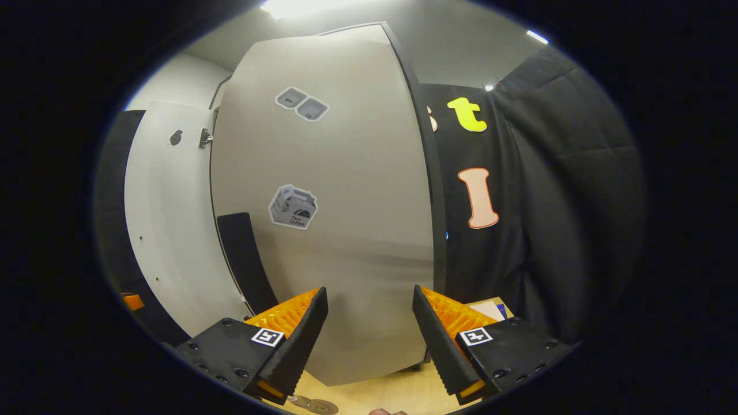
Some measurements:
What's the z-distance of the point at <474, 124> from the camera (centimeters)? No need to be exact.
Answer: 76
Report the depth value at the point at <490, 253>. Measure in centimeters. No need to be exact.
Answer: 73
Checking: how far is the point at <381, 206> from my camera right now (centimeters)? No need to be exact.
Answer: 23
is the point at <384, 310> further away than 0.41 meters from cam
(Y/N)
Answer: N.
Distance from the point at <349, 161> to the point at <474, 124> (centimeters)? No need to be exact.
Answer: 91
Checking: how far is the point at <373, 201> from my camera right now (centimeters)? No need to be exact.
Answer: 23
